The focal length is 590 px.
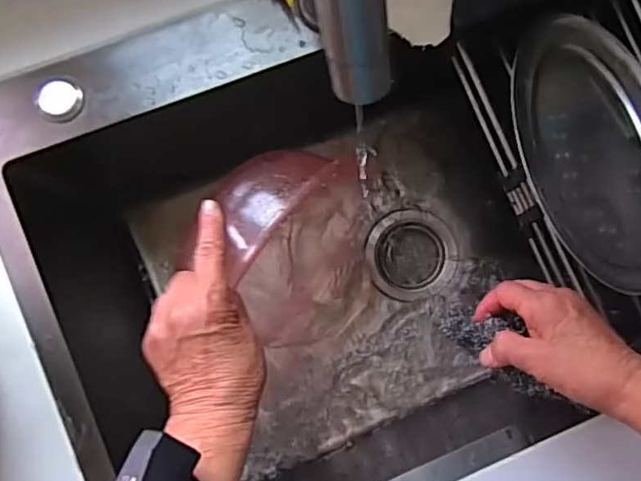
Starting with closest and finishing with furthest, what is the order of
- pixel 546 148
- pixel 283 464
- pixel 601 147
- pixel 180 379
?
pixel 180 379 < pixel 546 148 < pixel 601 147 < pixel 283 464

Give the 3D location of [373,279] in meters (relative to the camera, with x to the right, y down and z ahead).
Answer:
(0.063, 0.045, 0.677)

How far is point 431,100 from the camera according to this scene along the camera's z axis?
684 mm

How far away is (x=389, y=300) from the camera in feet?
2.221

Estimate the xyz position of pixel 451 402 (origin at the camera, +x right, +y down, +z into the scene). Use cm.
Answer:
(14.7, 18.1, 63.8)

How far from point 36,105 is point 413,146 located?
14.72 inches

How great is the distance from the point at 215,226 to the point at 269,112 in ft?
0.876

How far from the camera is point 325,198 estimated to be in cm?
59.4

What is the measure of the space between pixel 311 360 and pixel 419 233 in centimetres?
19.2

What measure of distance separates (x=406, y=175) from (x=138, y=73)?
0.304m

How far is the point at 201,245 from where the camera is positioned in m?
0.448

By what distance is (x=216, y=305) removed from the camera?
42.7 cm

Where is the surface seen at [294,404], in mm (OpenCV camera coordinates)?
(-24, 179, 653)

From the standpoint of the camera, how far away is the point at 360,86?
0.220 m

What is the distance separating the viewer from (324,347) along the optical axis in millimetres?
670

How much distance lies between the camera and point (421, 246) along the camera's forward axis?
0.694 metres

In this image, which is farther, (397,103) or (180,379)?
(397,103)

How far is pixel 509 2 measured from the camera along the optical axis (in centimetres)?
54.0

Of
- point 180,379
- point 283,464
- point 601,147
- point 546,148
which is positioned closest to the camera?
point 180,379

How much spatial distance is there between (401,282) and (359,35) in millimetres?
511

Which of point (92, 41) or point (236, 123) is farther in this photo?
point (236, 123)

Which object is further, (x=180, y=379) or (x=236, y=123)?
(x=236, y=123)

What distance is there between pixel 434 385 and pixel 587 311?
0.958 ft
